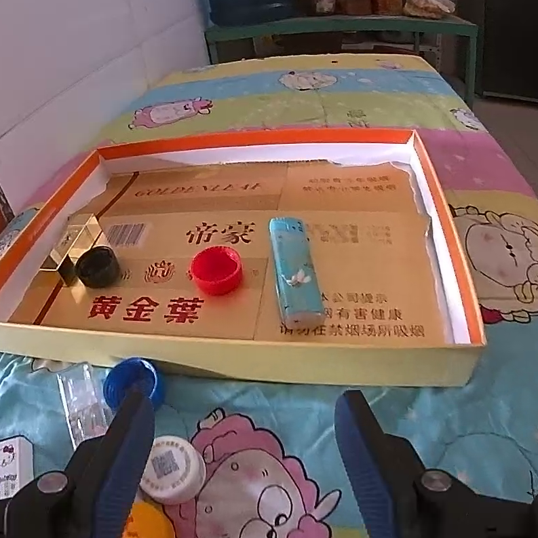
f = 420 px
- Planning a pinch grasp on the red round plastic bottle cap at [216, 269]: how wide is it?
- approximately 0.031m
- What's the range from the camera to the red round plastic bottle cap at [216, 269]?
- approximately 0.259m
